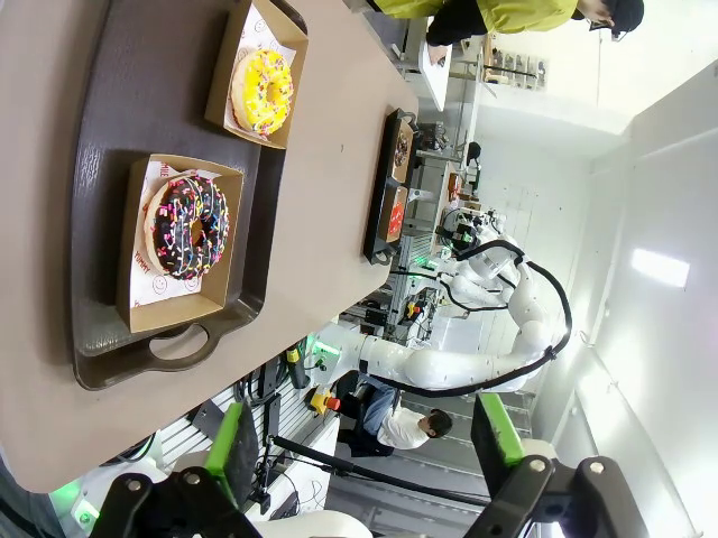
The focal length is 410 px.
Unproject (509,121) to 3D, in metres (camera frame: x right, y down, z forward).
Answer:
(1.716, -1.726, 4.147)

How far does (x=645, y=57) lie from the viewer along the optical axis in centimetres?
326.3

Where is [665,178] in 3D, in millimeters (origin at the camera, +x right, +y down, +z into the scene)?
(2431, -755, 2486)

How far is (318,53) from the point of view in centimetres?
53.5

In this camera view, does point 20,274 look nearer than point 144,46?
Yes

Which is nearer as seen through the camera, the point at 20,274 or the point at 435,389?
the point at 20,274

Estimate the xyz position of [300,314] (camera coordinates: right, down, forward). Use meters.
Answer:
(-0.100, 0.070, 0.699)

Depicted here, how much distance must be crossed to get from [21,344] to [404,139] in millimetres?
929

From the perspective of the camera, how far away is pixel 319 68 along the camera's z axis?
551 millimetres

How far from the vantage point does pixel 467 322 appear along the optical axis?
3.140m

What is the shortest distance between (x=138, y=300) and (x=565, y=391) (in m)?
4.215

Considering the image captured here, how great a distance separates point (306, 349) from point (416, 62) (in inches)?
39.97

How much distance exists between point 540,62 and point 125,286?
4920mm

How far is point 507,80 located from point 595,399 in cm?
349.9

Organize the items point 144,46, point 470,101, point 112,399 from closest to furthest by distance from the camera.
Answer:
point 144,46
point 112,399
point 470,101

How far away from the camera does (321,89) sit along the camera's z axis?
1.888 feet

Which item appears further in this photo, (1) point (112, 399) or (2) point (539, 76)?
(2) point (539, 76)

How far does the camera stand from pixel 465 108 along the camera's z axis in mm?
3574

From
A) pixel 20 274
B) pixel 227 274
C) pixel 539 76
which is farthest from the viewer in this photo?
pixel 539 76

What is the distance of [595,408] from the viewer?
286.8 cm

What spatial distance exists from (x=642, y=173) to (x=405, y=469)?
12.067 feet

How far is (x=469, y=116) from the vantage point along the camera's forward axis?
11.732 feet

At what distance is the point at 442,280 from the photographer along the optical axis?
2929 millimetres
